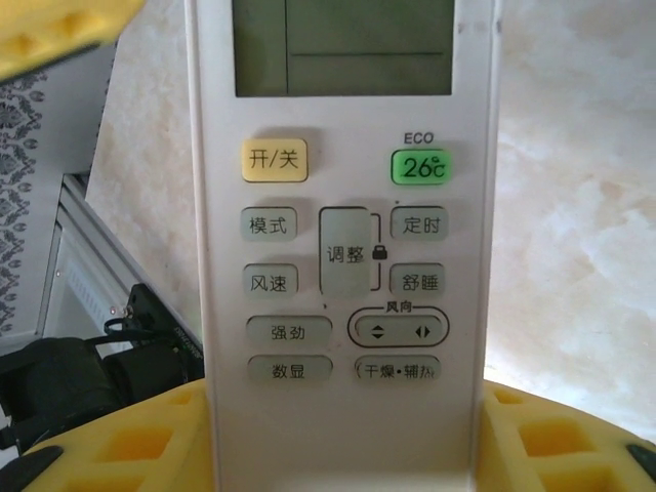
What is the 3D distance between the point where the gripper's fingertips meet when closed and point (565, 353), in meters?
0.162

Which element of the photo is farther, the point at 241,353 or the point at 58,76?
the point at 58,76

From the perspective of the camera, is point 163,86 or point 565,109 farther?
point 163,86

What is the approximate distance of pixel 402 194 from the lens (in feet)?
0.230

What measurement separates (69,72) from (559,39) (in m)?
0.508

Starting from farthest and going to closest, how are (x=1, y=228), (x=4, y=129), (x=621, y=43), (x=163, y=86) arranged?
(x=1, y=228) → (x=4, y=129) → (x=163, y=86) → (x=621, y=43)

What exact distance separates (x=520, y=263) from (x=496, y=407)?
0.154 metres

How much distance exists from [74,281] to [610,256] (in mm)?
590

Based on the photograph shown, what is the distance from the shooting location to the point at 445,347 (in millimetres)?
74

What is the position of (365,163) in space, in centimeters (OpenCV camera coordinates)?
(0.6, -1.5, 7.0)

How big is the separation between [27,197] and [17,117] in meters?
0.106

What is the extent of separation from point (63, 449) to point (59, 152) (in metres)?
0.563

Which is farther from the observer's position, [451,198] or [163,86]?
[163,86]

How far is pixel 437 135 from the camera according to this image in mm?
68

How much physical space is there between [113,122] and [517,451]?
498 millimetres

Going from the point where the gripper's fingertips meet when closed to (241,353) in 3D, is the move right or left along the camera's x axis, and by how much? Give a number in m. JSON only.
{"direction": "left", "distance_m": 0.017}

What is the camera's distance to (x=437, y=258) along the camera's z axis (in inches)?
2.82

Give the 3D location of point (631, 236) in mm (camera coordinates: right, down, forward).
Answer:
(138, -6, 182)

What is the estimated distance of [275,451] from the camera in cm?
7.9

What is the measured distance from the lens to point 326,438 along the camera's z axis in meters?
0.077

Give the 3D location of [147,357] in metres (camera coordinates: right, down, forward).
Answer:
(-0.162, 0.096, 0.359)

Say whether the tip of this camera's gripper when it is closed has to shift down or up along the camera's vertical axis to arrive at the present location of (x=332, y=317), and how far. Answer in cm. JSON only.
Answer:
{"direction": "up", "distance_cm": 2.3}

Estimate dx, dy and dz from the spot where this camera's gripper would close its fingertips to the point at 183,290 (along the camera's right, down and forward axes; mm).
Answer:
(-141, 4, 298)

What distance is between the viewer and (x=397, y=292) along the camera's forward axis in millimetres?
73

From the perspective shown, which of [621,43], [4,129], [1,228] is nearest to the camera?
[621,43]

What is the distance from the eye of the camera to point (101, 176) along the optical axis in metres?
0.468

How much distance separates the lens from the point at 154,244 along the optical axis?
1.359 feet
